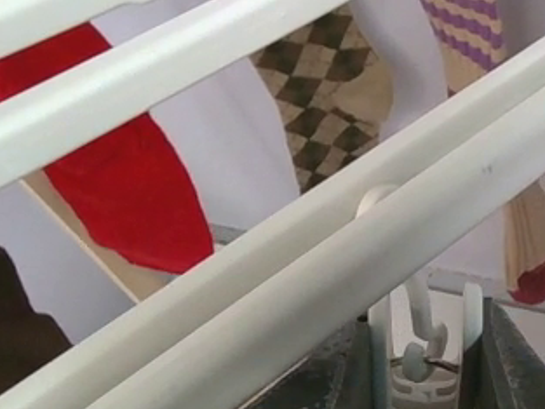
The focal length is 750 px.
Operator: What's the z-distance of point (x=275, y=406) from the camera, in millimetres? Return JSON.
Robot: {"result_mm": 93}
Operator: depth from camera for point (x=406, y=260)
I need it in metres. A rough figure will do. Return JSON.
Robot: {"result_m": 0.12}
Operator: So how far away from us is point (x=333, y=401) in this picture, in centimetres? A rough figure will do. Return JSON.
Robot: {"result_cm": 9}
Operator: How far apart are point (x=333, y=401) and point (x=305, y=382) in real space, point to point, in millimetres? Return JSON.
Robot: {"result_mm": 9}
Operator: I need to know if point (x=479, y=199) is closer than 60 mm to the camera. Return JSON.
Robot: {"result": false}
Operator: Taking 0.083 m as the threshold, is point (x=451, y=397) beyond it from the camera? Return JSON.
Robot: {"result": true}
